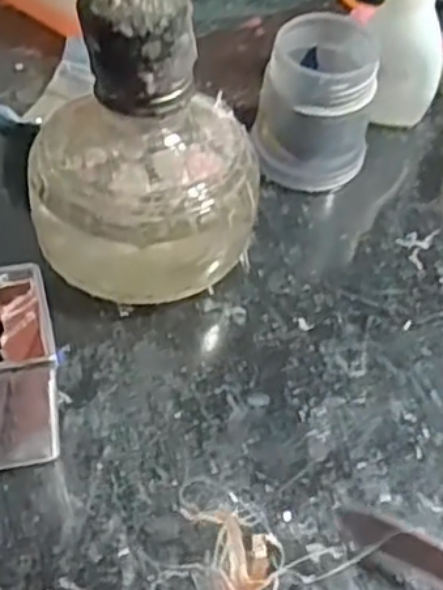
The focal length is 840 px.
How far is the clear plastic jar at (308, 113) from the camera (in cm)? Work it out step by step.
Edges: (331, 12), (301, 191)
Actual size: about 6.8 cm
Apparent size = sqrt((331 - 301)^2 + (191 - 12)^2) = 181 px
Distance = focal length * actual size / apparent size = 840 * 6.8 / 181 = 31.6 cm
